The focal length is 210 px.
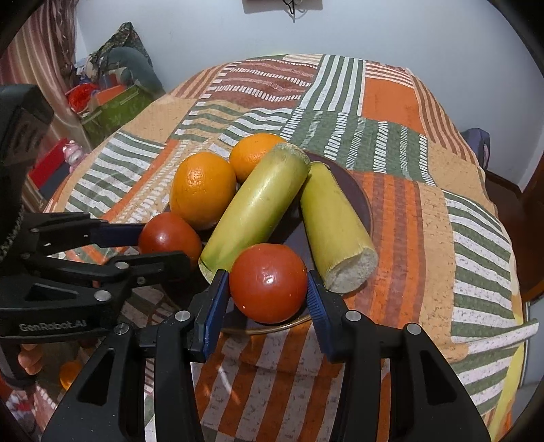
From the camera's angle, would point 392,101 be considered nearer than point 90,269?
No

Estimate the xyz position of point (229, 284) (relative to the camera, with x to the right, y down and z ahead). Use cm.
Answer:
(-2.1, 3.4, 11.5)

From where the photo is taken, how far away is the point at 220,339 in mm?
120

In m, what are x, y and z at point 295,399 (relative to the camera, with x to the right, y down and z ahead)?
(0.018, 0.107, 0.095)

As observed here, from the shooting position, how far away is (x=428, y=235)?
0.486 ft

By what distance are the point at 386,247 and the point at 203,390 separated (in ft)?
0.570

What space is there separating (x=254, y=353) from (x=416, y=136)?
34.5 centimetres

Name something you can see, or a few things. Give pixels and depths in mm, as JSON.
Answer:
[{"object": "green box", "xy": [113, 112], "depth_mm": 937}]

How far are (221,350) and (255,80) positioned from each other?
430 mm

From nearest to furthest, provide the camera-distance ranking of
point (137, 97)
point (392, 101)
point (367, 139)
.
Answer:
point (367, 139), point (392, 101), point (137, 97)

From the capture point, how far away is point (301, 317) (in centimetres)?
11.9

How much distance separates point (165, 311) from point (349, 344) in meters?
0.134

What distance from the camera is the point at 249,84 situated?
339 millimetres

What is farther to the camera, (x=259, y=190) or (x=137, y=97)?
(x=137, y=97)

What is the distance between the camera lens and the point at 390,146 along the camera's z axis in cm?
24.3

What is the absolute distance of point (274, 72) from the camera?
0.358 metres

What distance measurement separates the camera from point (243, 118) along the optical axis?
0.993ft

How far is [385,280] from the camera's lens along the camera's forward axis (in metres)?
0.134
